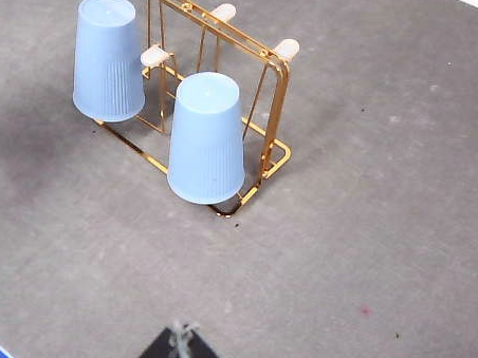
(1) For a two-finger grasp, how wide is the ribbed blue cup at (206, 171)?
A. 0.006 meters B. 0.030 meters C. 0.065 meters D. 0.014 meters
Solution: C
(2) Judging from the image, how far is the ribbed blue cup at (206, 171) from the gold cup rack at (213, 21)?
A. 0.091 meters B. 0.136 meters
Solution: B
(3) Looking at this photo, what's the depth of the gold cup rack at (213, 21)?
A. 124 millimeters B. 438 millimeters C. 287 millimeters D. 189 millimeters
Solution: B
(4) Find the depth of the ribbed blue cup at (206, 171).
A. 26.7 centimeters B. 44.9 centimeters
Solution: B
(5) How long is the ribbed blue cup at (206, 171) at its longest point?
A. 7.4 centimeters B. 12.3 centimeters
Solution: B
